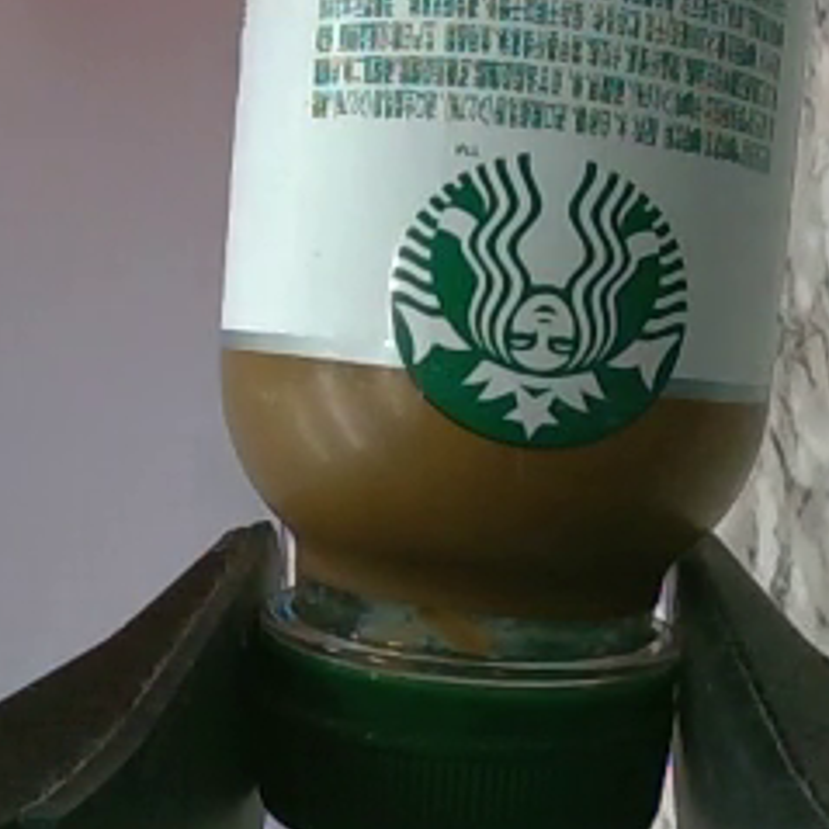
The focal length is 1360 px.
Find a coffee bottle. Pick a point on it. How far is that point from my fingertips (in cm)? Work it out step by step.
Where the fingertips would meet: at (476, 567), depth ≈ 14.9 cm
Coffee bottle: at (532, 22), depth ≈ 10.6 cm
Ahead = object depth - fingertip depth = 10.6 - 14.9 = -4.3 cm
Right of the fingertips ≈ 0.6 cm
Down from the fingertips ≈ -4.8 cm
Straight-line distance = √(ahead² + right² + down²) = √((-4.3)² + 0.6² + (-4.8)²) = 6.5 cm
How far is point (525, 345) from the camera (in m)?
0.108
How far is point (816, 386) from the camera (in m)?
0.385
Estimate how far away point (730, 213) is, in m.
0.114
